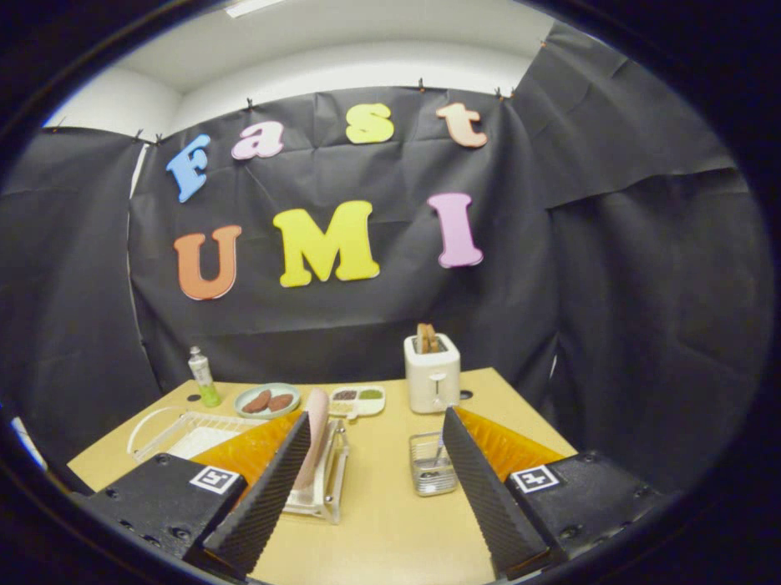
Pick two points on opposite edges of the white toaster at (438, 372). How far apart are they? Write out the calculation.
Actual size ~ 12.5 cm
Edges: (406, 375), (460, 371)
Size in the image = sqrt((460 - 406)**2 + (375 - 371)**2) = 54 px
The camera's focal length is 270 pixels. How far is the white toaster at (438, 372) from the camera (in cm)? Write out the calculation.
Depth = focal length * actual size / size in the image = 270 * 12.5 / 54 = 62.5 cm
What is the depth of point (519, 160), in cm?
83.5
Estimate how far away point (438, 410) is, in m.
0.60
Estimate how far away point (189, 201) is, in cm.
80.9
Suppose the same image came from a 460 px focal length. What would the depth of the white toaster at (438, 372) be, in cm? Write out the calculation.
Depth = focal length * actual size / size in the image = 460 * 12.5 / 54 = 106.5 cm
